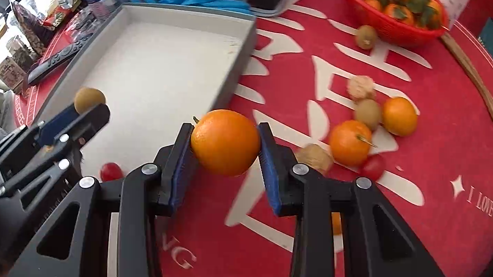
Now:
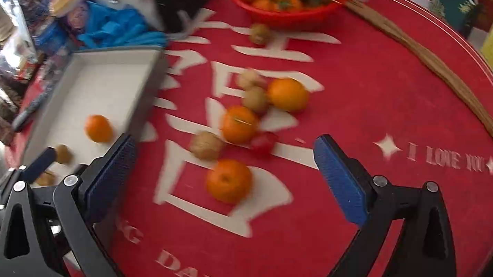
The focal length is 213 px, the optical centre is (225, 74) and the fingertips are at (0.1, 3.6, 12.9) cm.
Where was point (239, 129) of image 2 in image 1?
[356, 148]
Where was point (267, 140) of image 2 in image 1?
[378, 165]
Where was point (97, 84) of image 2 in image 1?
[151, 48]
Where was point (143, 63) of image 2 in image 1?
[231, 36]
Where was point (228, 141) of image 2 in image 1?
[335, 161]
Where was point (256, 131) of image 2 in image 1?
[368, 153]
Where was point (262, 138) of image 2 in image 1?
[375, 161]
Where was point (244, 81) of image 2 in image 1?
[359, 91]
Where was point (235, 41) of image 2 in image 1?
[336, 37]
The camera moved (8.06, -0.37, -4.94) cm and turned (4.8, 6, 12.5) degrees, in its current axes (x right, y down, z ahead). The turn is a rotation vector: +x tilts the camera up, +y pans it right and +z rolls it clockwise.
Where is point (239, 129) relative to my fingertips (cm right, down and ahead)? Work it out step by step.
In image 1: (356, 148)
Lens distortion: too large to triangulate
Depth ≈ 17.7 cm
Right of the camera = (x - centre x) · depth / focal length = (239 - 225) · 17.7 / 213 = 1.2 cm
Down from the camera = (y - centre y) · depth / focal length = (129 - 74) · 17.7 / 213 = 4.6 cm
Offset = (right, down, depth) - fingertips = (1.2, 4.6, 17.7) - (0.1, 3.6, 12.9) = (1.1, 1.0, 4.8) cm
Is that point where the fingertips would close? no
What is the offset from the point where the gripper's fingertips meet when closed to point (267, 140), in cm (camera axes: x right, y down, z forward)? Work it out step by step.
In image 1: (378, 165)
Lens distortion: too large to triangulate
Depth ≈ 17.1 cm
Right of the camera ≈ 3.5 cm
Down from the camera ≈ 5.6 cm
Offset = (right, down, depth) - fingertips = (3.5, 5.6, 17.1) - (0.1, 3.6, 12.9) = (3.4, 2.0, 4.2) cm
Is that point where the fingertips would close? no
